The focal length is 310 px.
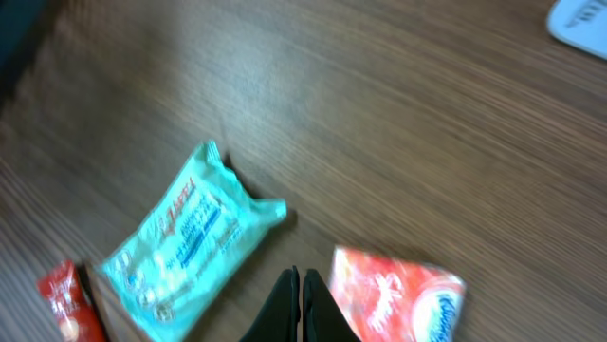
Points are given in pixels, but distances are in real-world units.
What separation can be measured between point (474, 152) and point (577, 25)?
9.6 centimetres

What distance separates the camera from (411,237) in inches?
7.84

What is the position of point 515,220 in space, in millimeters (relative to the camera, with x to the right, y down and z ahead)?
(133, 31, 189)

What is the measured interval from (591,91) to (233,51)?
25.0 centimetres

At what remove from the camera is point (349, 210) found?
210 millimetres

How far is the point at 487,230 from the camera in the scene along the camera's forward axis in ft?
0.626

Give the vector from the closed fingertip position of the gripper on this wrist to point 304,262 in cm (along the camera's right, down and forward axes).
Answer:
(0.3, 2.8, 11.5)

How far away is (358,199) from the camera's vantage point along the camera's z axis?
0.210 metres

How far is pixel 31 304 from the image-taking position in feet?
0.812

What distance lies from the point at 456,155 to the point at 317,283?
16.2 cm

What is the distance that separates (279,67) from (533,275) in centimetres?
21.9

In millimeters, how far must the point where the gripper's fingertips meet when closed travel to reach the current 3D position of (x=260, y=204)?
111

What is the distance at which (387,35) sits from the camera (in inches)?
8.93

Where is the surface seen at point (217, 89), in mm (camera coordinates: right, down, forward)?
(-67, -64, 247)

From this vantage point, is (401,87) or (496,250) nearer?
(496,250)

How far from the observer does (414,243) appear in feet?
0.649

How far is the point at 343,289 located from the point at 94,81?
27.6cm

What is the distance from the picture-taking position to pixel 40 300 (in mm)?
247

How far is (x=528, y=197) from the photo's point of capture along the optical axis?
0.190 m

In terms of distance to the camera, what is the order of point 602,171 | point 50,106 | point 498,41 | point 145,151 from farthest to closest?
1. point 50,106
2. point 145,151
3. point 498,41
4. point 602,171

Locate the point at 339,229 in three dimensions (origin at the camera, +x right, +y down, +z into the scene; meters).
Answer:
(0.026, 0.040, 0.209)

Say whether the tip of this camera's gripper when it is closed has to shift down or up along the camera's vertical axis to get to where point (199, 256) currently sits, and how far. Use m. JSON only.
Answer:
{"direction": "down", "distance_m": 0.020}

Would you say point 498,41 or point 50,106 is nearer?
point 498,41

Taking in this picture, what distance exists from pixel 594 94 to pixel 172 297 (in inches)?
11.63

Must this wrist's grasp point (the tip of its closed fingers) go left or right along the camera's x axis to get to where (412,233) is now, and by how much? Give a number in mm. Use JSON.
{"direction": "right", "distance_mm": 73}

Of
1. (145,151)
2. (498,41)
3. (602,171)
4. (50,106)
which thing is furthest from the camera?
(50,106)
